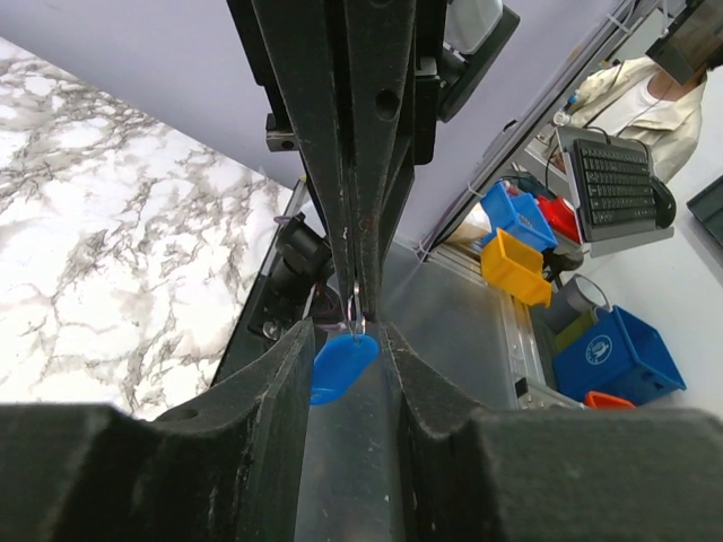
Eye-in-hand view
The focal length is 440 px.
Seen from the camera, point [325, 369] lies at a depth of 17 centimetres.
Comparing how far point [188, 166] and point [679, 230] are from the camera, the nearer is point [188, 166].
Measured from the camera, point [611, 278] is 272 centimetres away.
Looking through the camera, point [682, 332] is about 219 centimetres away.
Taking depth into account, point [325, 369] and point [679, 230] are 286 centimetres apart.
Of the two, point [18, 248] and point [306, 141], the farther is point [18, 248].
